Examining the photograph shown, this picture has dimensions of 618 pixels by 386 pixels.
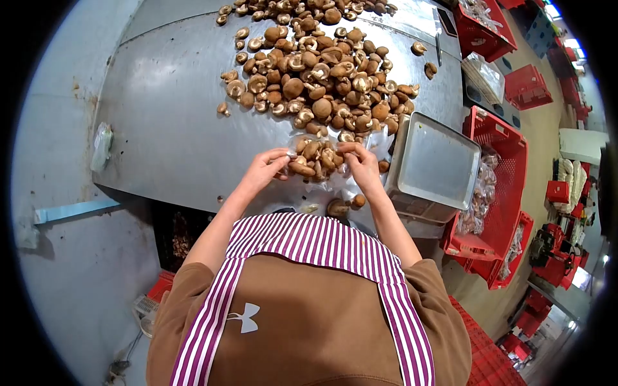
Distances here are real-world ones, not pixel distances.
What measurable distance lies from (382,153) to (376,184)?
16.9cm

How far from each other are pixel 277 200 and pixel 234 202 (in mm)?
235

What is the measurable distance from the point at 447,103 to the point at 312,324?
826 millimetres

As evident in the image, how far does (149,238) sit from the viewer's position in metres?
1.135

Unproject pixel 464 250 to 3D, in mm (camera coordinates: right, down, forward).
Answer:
(636, 246, 624)

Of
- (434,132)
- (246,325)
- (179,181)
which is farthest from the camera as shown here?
(179,181)

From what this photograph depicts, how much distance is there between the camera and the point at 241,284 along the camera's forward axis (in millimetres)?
209

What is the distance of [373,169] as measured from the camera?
16.48 inches

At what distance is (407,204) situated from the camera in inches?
23.17

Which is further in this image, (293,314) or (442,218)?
(442,218)

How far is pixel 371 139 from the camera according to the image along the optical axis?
21.56 inches

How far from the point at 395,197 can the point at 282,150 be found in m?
0.376

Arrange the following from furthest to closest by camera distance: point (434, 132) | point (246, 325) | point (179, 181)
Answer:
point (179, 181)
point (434, 132)
point (246, 325)

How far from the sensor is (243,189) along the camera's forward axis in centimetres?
39.2

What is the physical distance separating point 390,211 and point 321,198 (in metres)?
0.272

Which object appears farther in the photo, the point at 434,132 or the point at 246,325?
the point at 434,132

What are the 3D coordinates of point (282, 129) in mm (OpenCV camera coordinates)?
(-97, -195, 582)

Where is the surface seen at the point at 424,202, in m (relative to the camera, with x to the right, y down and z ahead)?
(0.359, 0.033, 0.566)

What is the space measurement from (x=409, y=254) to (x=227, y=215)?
39.6cm

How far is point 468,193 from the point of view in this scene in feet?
1.751

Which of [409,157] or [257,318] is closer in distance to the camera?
[257,318]

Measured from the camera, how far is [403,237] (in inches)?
15.56

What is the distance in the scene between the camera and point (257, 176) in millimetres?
400
